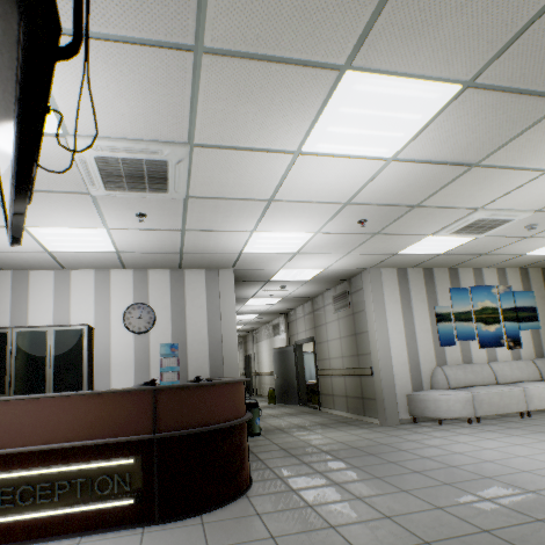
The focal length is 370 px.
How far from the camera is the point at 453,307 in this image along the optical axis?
27.8 feet

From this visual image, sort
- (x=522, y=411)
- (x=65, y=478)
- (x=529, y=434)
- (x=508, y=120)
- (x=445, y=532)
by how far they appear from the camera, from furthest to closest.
(x=522, y=411) → (x=529, y=434) → (x=508, y=120) → (x=65, y=478) → (x=445, y=532)

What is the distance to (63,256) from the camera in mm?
5880

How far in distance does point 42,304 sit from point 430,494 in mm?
6435

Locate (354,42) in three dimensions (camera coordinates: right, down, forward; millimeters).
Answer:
(510, -1435, 2543)

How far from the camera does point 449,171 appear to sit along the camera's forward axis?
4.28 m

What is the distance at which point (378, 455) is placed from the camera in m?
5.02

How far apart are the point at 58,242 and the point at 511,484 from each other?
626cm

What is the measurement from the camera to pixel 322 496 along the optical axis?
11.5ft

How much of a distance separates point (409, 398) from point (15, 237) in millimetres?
7488

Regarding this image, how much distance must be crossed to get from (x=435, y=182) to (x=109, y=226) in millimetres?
4084

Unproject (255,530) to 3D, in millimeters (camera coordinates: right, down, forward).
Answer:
(-137, 2107, 2811)

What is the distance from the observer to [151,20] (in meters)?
2.25

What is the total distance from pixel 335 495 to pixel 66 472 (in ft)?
8.24

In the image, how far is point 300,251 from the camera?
6.60 m

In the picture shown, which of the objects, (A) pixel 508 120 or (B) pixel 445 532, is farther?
(A) pixel 508 120

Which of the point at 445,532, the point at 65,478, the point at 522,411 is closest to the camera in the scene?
the point at 445,532

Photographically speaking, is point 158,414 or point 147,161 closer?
point 158,414

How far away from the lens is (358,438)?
6.20m

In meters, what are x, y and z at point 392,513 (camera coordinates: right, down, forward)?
(1.03, 2.07, 3.03)

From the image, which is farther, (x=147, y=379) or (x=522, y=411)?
(x=522, y=411)

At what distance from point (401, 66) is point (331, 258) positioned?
14.9 feet

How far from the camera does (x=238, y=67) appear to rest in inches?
104
